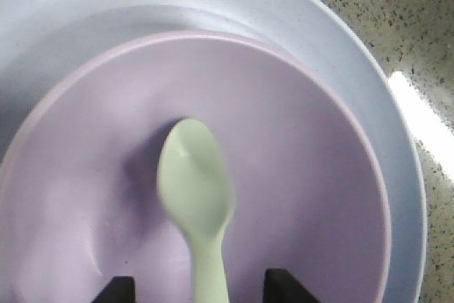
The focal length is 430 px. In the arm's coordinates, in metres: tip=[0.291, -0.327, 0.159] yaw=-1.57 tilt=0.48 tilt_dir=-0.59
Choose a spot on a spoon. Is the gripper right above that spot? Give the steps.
Spoon: pixel (198, 194)
Spot straight below the gripper: (155, 268)
Error right in the image ≈ 0.011 m
Error up in the image ≈ 0.030 m
Image right, in the arm's axes = (cos(yaw), sin(yaw)) = (cos(-1.57), sin(-1.57)) = (0.001, -1.000)
Image up, in the arm's axes = (-sin(yaw), cos(yaw)) = (1.000, 0.001)
Move = error right × image right + error up × image up = 0.011 × (0.001, -1.000) + 0.030 × (1.000, 0.001) = (0.030, -0.011) m
New position = tip + move = (0.291, -0.327) + (0.030, -0.011) = (0.321, -0.338) m
Distance to move = √(0.030² + (-0.011)²) = 0.032 m
Lined up (within 0.02 m)? 0.032 ≥ 0.02, so no
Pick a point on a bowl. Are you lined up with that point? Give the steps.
Bowl: pixel (305, 176)
Spot straight below the gripper: (155, 268)
Error right in the image ≈ 0.052 m
Error up in the image ≈ 0.038 m
Image right, in the arm's axes = (cos(yaw), sin(yaw)) = (cos(-1.57), sin(-1.57)) = (0.001, -1.000)
Image up, in the arm's axes = (-sin(yaw), cos(yaw)) = (1.000, 0.001)
Move = error right × image right + error up × image up = 0.052 × (0.001, -1.000) + 0.038 × (1.000, 0.001) = (0.038, -0.052) m
New position = tip + move = (0.291, -0.327) + (0.038, -0.052) = (0.329, -0.379) m
Distance to move = √(0.038² + (-0.052)²) = 0.064 m
Lined up (within 0.02 m)? 0.064 ≥ 0.02, so no
